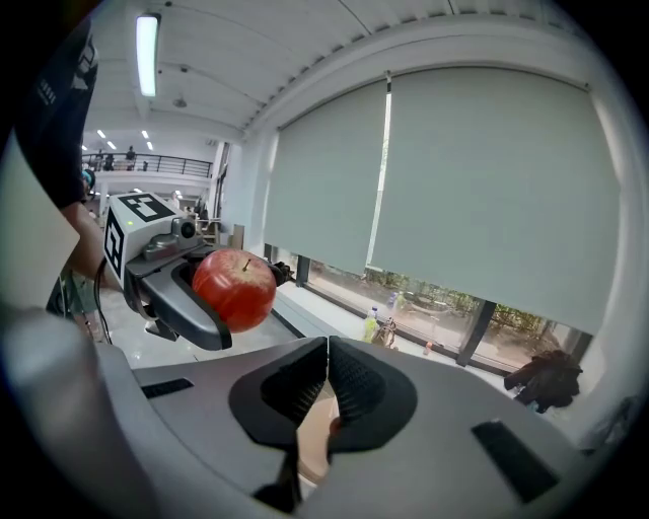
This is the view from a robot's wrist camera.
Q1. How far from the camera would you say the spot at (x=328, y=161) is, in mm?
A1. It's roughly 1418mm from the lens.

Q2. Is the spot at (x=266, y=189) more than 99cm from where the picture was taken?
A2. yep

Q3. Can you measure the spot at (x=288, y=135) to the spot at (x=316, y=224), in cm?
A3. It comes to 160.0cm.

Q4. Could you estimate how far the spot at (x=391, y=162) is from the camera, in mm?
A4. I'd say 1016mm.

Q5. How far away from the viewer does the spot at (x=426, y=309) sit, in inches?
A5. It's 43.0in away.

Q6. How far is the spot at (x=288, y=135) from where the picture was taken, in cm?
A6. Depth: 187.6cm.

